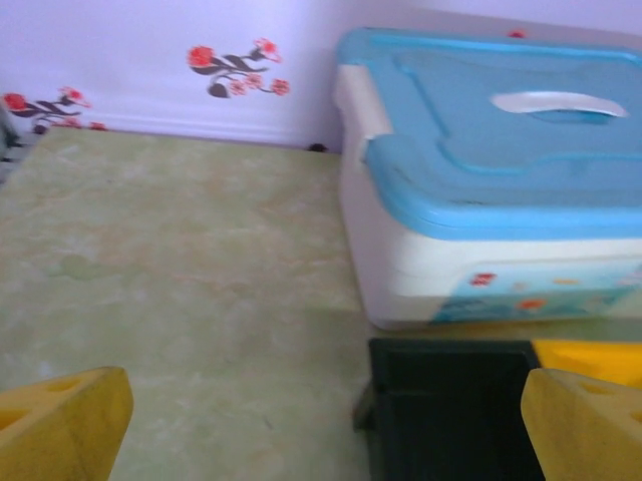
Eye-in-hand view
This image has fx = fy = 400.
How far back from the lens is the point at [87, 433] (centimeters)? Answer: The estimated depth of the point at [87, 433] from the camera is 7.8 cm.
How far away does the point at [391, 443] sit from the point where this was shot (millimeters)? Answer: The point at [391, 443] is at a depth of 226 mm.
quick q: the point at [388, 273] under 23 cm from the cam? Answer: no
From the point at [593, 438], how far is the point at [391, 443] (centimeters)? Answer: As the crow flies, the point at [593, 438] to the point at [391, 443] is 17.5 cm.
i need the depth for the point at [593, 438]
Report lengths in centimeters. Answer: The point at [593, 438] has a depth from the camera of 7.1 cm.
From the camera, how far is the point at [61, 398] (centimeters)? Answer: From where the picture was taken, the point at [61, 398] is about 7.3 cm away.
